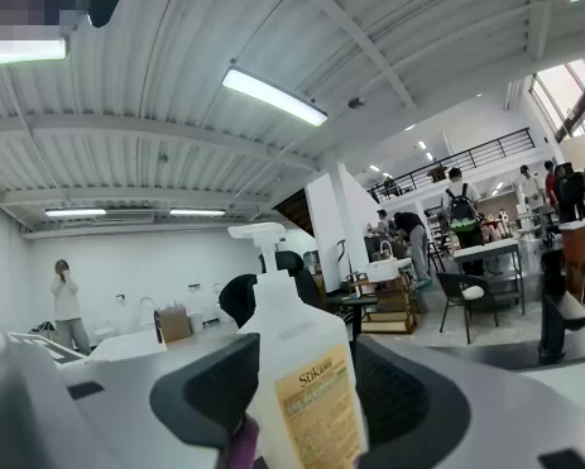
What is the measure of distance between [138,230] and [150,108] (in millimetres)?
3465

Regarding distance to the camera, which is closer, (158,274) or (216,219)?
(158,274)

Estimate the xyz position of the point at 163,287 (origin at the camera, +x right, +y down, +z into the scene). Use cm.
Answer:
(-327.3, 130.1, 426.0)

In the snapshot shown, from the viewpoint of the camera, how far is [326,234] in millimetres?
3920

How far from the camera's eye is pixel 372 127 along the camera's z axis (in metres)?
2.68

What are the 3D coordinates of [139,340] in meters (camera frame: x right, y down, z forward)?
(-1.602, 1.068, 1.529)

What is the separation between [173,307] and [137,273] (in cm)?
130.3

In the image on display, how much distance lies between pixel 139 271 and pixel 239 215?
10.017 ft

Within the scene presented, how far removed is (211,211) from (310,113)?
122.29 inches

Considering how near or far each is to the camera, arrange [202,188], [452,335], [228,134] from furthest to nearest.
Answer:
[202,188] → [228,134] → [452,335]

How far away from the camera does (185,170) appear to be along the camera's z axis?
3.02m

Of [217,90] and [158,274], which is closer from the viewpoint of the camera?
[217,90]

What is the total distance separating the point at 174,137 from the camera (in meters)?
2.02

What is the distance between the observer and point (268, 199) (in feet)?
15.90

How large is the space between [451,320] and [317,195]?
10.861 feet

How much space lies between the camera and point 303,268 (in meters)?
1.41

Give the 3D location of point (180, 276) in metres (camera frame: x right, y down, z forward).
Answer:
(-2.965, 1.065, 4.592)

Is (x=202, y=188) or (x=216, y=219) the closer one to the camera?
(x=202, y=188)

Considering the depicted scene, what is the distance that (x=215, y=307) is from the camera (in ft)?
15.90

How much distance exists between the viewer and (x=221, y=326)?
4.25 meters

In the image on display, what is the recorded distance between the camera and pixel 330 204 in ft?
13.49

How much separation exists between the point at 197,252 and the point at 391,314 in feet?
15.98

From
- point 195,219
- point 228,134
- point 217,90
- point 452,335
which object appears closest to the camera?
point 452,335
